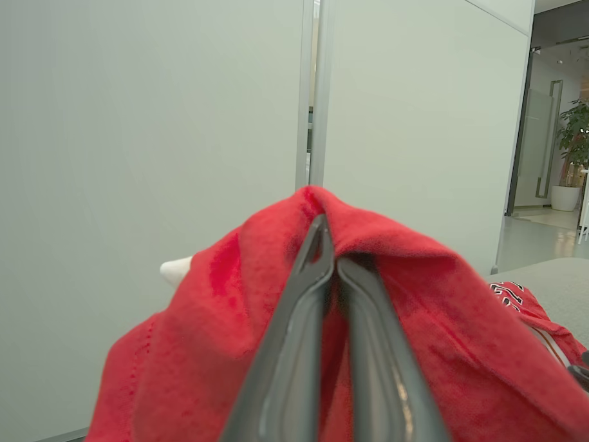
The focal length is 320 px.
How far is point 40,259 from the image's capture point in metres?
0.608

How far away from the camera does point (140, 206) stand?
0.667 m

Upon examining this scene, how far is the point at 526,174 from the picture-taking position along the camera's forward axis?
4.124 metres

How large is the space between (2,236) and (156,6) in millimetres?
500

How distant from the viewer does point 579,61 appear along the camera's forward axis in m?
3.736

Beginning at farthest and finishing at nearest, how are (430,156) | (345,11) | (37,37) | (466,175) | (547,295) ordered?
1. (466,175)
2. (430,156)
3. (345,11)
4. (547,295)
5. (37,37)

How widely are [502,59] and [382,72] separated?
628 millimetres

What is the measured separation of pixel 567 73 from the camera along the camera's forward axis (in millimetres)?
3817

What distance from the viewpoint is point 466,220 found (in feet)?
3.894

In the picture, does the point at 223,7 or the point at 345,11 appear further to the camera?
the point at 345,11

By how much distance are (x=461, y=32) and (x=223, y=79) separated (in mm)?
839

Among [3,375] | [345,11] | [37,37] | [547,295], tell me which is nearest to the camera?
[37,37]

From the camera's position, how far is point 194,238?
73.1 centimetres

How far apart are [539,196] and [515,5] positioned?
4272mm

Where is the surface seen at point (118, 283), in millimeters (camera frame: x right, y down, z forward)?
(-356, 126, 678)

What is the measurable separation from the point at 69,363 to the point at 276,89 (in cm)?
72.7

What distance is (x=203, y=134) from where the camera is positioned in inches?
27.30

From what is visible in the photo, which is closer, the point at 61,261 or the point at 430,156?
the point at 61,261

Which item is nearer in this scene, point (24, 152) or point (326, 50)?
point (24, 152)

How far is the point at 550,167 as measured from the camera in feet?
13.637

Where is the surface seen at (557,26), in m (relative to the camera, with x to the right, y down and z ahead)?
(3.268, -2.428, 3.403)

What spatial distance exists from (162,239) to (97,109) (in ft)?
0.907

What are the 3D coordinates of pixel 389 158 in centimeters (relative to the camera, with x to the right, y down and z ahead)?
(29.4, -19.4, 94.4)
